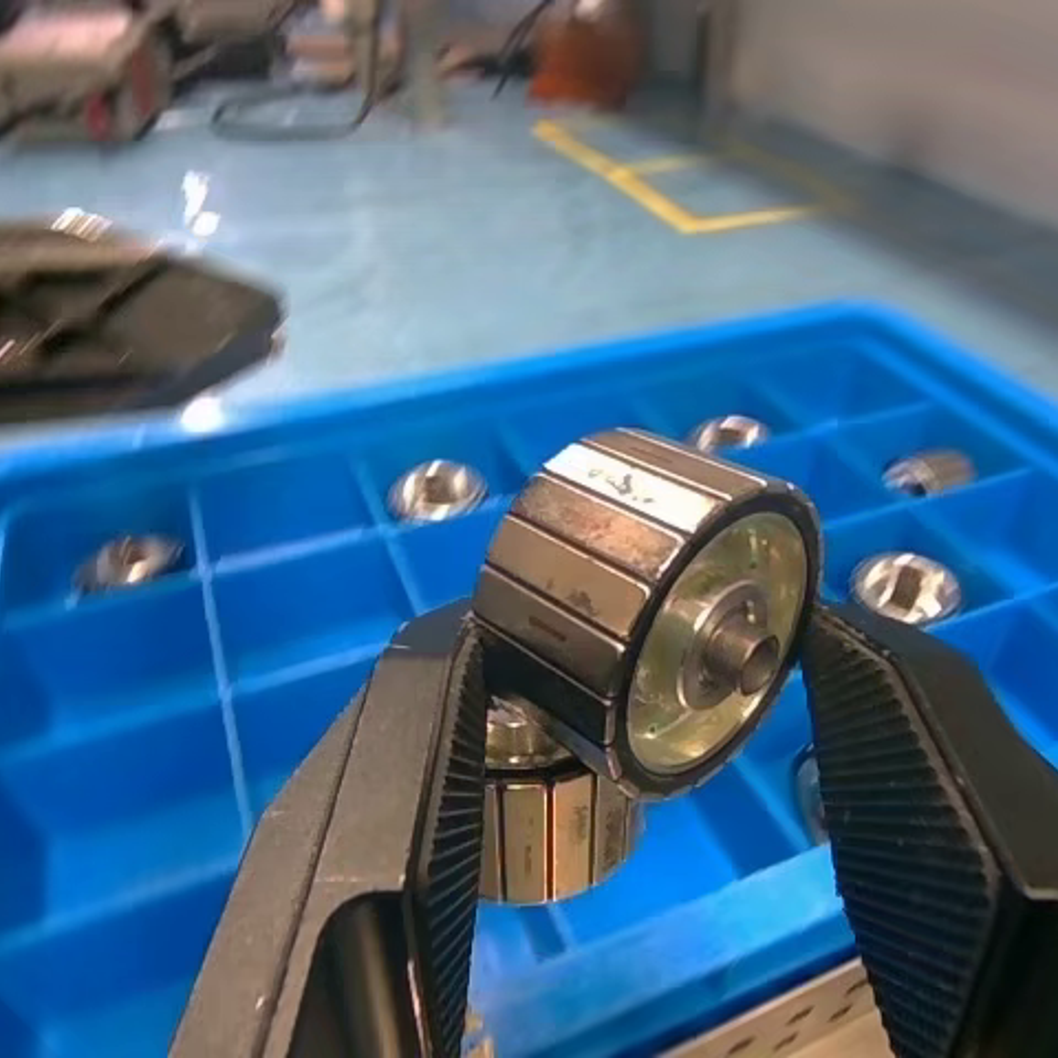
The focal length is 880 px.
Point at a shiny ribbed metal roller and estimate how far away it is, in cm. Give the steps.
Position in the image: (651, 574)
Edges: (557, 739), (730, 462)
Apparent size = √((730 − 557)² + (739 − 462)²) = 327 px
Real size ≈ 3.3 cm
Distance = focal length × real size ÷ apparent size = 880 × 3.3 ÷ 327 = 8.9 cm
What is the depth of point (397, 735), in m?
0.071
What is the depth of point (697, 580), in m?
0.086
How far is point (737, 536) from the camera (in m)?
0.088
